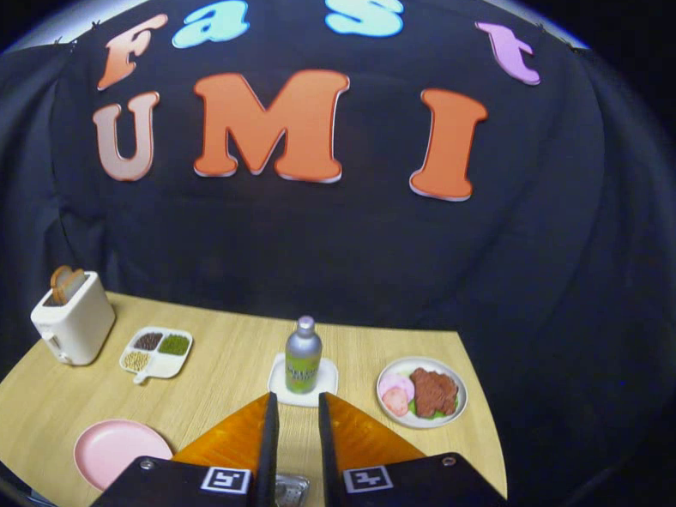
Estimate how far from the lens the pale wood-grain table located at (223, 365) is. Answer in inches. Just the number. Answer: 20.8
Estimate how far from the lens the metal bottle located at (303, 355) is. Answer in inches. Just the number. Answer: 16.5
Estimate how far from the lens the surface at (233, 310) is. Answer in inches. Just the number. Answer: 33.2
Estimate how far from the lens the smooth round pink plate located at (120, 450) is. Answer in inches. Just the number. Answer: 9.7
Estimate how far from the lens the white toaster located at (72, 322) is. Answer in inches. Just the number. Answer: 14.7
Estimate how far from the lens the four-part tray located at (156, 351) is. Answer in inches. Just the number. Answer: 19.8
